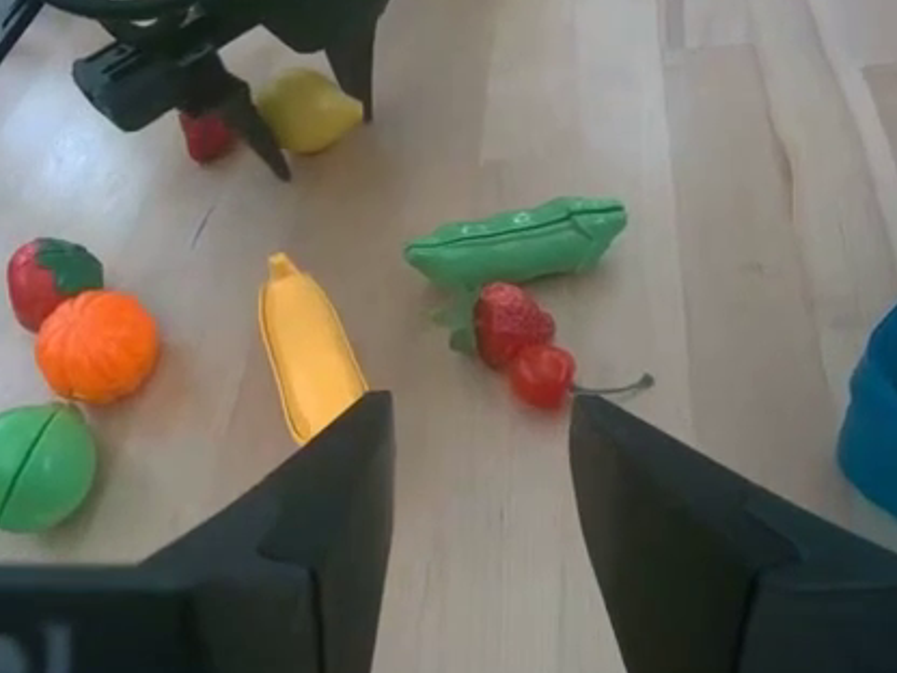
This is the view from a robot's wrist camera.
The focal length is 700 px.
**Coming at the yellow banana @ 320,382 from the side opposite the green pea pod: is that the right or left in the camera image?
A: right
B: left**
B

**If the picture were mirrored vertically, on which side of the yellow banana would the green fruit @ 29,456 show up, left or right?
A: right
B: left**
B

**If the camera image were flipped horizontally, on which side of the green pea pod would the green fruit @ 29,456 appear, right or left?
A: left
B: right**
B

